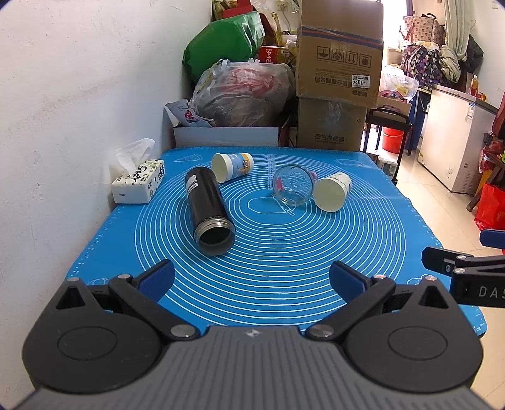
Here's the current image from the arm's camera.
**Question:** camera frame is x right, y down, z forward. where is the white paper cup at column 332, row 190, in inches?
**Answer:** (6.0, -1.2, 17.0)

